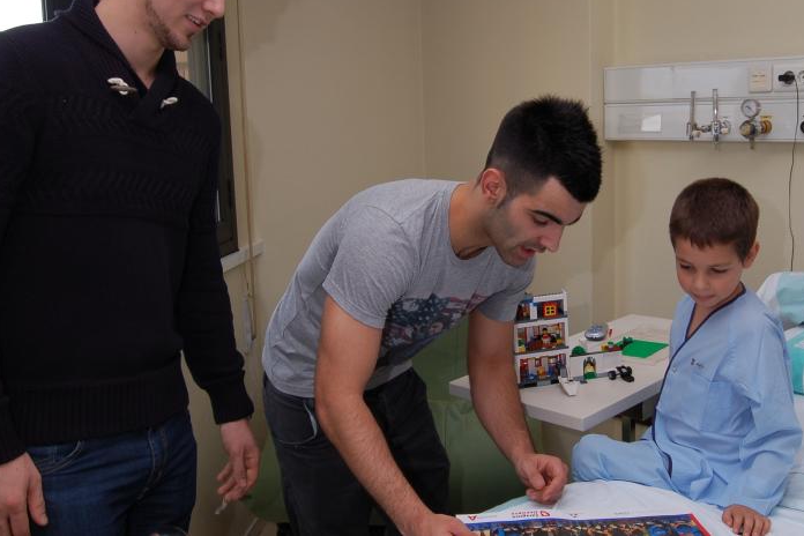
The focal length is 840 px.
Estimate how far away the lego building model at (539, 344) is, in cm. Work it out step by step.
Edge pixels: (542, 294), (544, 385)
Real size: about 20.5 cm
Apparent size = sqrt((544 - 542)^2 + (385 - 294)^2) = 91 px
Depth = focal length * real size / apparent size = 840 * 20.5 / 91 = 189.2 cm
